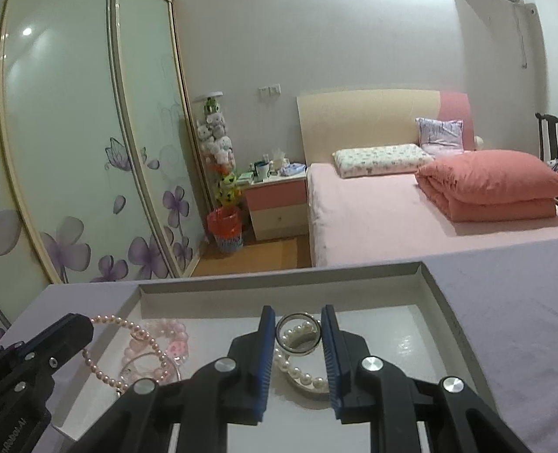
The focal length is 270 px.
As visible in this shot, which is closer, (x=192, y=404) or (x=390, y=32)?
(x=192, y=404)

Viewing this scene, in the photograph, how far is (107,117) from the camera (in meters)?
1.117

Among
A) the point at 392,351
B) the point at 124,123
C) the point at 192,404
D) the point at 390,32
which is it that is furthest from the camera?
the point at 390,32

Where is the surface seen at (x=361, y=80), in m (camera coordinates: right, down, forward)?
(0.627, -1.169, 1.833)

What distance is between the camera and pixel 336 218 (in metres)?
1.176

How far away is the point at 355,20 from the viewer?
162.3 centimetres

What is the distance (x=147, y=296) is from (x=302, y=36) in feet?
7.116

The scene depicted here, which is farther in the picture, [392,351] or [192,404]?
[392,351]

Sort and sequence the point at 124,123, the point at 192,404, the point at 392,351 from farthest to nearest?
1. the point at 124,123
2. the point at 392,351
3. the point at 192,404

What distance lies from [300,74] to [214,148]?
880 millimetres

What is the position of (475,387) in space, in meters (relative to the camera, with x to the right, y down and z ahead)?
(0.127, 0.103, 0.116)

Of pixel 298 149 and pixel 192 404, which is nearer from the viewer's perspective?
pixel 192 404

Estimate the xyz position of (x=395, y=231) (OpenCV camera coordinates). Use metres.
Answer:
(0.453, 0.013, 0.982)

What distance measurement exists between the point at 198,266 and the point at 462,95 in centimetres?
257.7

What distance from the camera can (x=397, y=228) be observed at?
3.286ft

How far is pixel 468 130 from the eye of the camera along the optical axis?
1.754 meters

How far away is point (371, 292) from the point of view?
0.816 feet

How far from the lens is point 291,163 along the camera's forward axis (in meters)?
2.152

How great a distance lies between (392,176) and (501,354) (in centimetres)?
158.7

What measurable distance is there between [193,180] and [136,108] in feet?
2.705

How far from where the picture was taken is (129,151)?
4.286 ft

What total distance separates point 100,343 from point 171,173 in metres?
1.687

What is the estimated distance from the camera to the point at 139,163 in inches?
53.17
